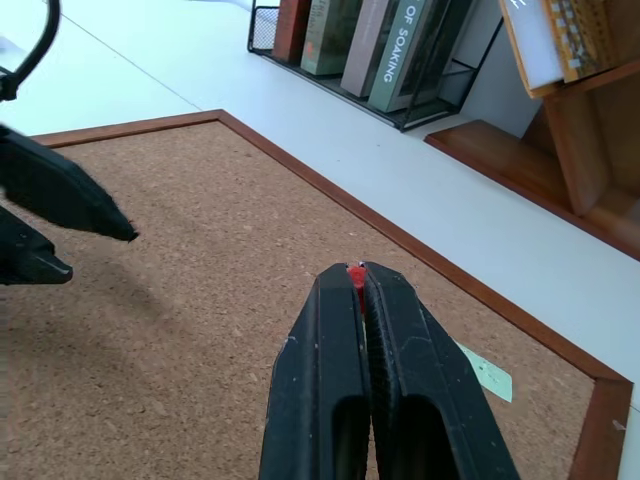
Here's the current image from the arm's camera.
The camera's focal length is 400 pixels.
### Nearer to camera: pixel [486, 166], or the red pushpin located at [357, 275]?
the red pushpin located at [357, 275]

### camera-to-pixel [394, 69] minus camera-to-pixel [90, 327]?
312 mm

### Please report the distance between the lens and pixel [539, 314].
270 mm

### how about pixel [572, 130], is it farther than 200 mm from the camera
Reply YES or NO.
YES

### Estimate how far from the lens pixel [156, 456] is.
143 mm

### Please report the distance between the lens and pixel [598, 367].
230 mm

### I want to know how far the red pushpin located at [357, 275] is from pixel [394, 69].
467 mm

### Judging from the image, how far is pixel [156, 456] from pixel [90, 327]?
68 mm

